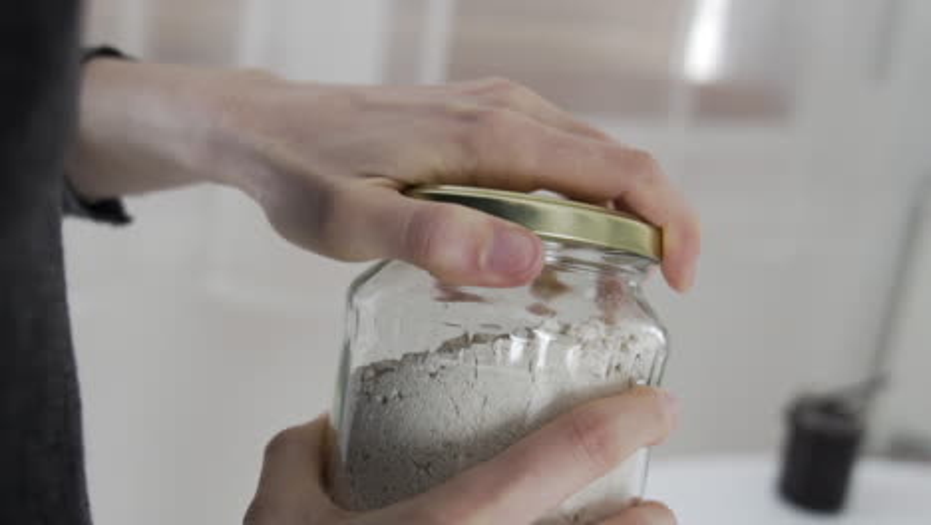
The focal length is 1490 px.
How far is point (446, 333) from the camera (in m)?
0.413
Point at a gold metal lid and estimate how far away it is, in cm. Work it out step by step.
Position in the image: (556, 217)
Edges: (408, 189), (661, 243)
Span in the image = √((661 − 408)² + (243 − 189)²) = 259 px
True span ≈ 7.0 cm
Depth = focal length × true span / span in the image = 1490 × 7.0 / 259 = 40.3 cm
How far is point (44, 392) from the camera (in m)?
0.378
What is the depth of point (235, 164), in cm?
48.6
